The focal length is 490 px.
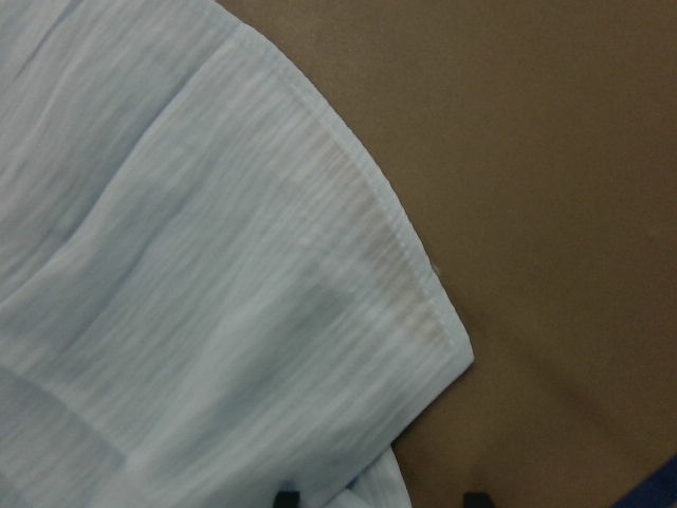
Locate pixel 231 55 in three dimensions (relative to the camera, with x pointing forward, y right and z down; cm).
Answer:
(19.2, -4.3, -7.7)

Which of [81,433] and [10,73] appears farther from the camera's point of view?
[10,73]

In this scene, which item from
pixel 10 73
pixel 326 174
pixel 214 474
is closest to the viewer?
pixel 214 474

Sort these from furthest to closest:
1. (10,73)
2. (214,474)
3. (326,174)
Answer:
(10,73)
(326,174)
(214,474)

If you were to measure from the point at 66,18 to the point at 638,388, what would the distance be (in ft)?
0.837

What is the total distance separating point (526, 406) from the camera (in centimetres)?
15.5

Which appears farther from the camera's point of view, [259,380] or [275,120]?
[275,120]

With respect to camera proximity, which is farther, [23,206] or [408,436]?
[23,206]

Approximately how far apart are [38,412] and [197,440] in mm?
58

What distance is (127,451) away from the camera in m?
0.161

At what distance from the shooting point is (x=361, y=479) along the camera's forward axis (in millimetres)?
156

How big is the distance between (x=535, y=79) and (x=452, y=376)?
0.360 ft

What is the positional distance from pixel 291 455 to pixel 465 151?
0.118m

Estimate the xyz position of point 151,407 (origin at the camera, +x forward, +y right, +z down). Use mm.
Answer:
(164, -63, 52)

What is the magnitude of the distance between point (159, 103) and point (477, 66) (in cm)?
12.2

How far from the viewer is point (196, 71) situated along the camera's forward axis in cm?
19.2

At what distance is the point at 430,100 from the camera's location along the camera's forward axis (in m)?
0.180

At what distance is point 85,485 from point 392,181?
146 mm

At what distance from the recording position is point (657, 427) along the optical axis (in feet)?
0.489

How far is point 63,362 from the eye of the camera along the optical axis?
170 millimetres

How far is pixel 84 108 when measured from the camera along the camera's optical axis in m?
0.193

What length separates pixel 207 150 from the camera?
0.183 m

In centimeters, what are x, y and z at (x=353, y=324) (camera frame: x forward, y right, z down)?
(16.5, 0.5, 2.4)
